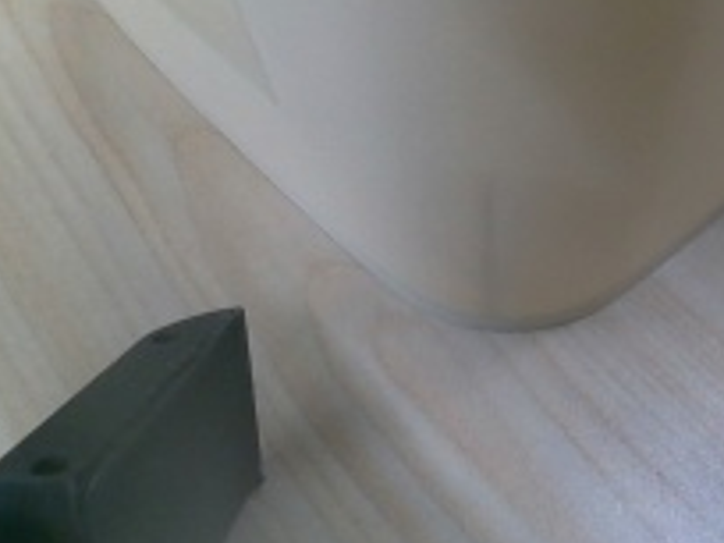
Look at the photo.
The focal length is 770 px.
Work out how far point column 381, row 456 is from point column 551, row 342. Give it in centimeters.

About 3 cm

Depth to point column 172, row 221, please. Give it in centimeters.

About 13 cm

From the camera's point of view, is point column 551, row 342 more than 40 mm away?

Yes

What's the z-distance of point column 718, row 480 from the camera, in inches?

About 4 in

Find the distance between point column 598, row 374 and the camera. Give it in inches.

About 4 in

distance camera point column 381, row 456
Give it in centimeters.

About 10 cm

